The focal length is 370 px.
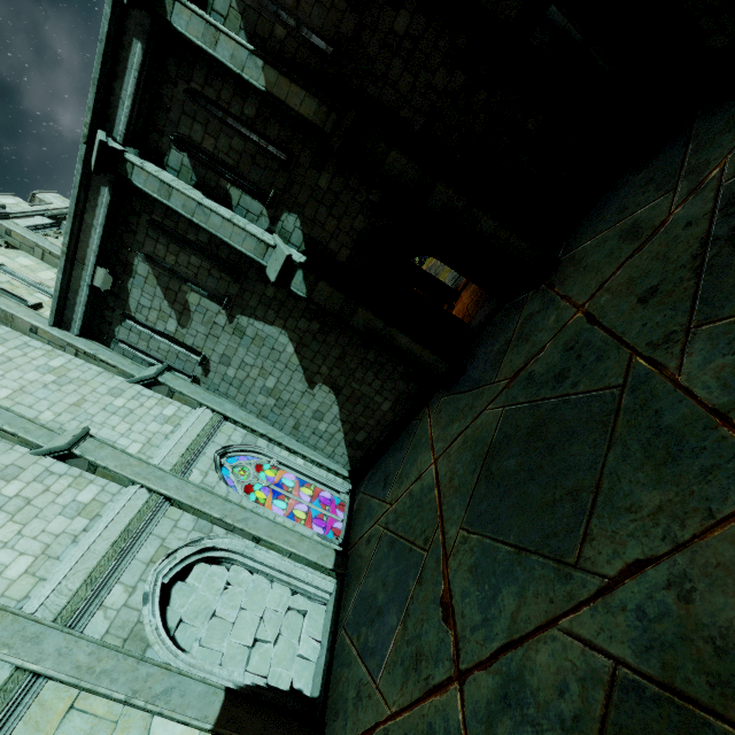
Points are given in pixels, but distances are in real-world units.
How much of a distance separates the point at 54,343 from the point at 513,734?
13.4 metres

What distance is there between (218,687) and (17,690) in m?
2.83

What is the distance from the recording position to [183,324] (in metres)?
10.7

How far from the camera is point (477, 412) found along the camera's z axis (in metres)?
7.74

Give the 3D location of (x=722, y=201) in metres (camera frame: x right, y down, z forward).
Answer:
(4.75, -2.22, 4.91)

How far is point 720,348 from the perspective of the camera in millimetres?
3938

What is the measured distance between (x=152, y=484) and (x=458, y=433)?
7062 mm

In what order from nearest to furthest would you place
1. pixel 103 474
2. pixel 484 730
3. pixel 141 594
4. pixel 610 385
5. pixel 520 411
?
pixel 484 730 → pixel 610 385 → pixel 520 411 → pixel 141 594 → pixel 103 474

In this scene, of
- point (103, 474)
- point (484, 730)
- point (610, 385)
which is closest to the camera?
point (484, 730)

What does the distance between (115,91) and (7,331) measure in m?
7.27

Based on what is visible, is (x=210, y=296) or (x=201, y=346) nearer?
(x=210, y=296)

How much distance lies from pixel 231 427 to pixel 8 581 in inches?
224

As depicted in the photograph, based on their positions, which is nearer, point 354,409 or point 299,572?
point 299,572

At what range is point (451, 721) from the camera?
14.8 ft

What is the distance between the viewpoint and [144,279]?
10.1 metres

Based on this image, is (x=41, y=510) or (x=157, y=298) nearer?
(x=41, y=510)

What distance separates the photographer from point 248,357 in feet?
35.9

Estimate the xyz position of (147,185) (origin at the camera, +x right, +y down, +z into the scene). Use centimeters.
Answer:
(-512, -424, 855)

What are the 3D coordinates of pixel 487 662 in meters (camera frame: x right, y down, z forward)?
(1.47, 3.60, 4.49)

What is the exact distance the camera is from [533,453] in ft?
18.5

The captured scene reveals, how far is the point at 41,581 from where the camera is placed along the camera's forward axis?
6.54m

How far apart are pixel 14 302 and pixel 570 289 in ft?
47.6

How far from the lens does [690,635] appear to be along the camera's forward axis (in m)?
2.97
